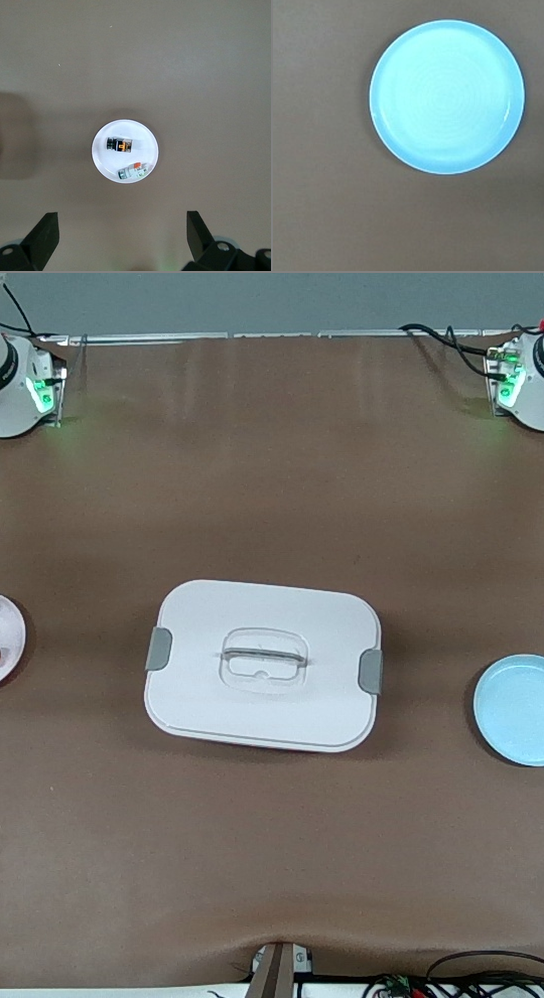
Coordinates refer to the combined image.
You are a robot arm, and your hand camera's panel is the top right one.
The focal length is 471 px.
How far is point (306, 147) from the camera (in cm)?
59.5
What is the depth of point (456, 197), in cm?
59.9
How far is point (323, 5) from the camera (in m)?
0.57
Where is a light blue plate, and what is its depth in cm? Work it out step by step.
Position in the image: (445, 94)
Endpoints: (369, 97), (525, 97)
Size in the image = 525 - 369 = 156 px
Actual size ≈ 18.9 cm
Depth = focal length × actual size / size in the image = 471 × 18.9 / 156 = 57.1 cm
